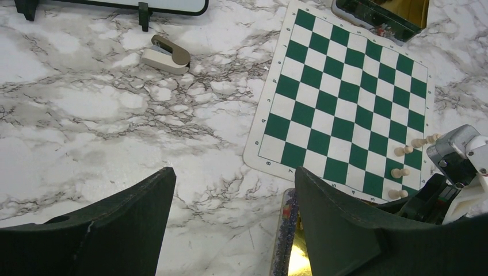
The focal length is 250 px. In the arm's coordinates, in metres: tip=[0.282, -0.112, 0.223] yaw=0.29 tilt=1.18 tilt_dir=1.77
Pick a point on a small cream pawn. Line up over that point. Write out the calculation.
Small cream pawn: at (399, 172)
Going straight down, the gripper lands at: (205, 198)
Gap right in the picture: about 0.317 m
Gap up in the picture: about 0.046 m
Picture right, in the arm's axes = (cos(yaw), sin(yaw)) = (cos(0.29), sin(0.29)) = (0.958, 0.286)
Picture up, in the arm's axes = (-sin(yaw), cos(yaw)) = (-0.286, 0.958)
Move = gap right * picture right + gap up * picture up = 0.317 * (0.958, 0.286) + 0.046 * (-0.286, 0.958) = (0.291, 0.135) m
New position = tip + move = (0.282, -0.112) + (0.291, 0.135) = (0.573, 0.023) m
Distance to move = sqrt(0.291^2 + 0.135^2) = 0.321 m
Already lined up (within 0.02 m)? 0.321 >= 0.02, so no
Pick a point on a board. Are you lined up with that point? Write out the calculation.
Board: at (344, 109)
Going straight down, the gripper lands at: (205, 198)
Gap right in the picture: about 0.232 m
Gap up in the picture: about 0.154 m
Picture right, in the arm's axes = (cos(yaw), sin(yaw)) = (cos(0.29), sin(0.29)) = (0.958, 0.286)
Picture up, in the arm's axes = (-sin(yaw), cos(yaw)) = (-0.286, 0.958)
Move = gap right * picture right + gap up * picture up = 0.232 * (0.958, 0.286) + 0.154 * (-0.286, 0.958) = (0.178, 0.214) m
New position = tip + move = (0.282, -0.112) + (0.178, 0.214) = (0.460, 0.102) m
Distance to move = sqrt(0.178^2 + 0.214^2) = 0.278 m
Lined up (within 0.02 m)? 0.278 >= 0.02, so no
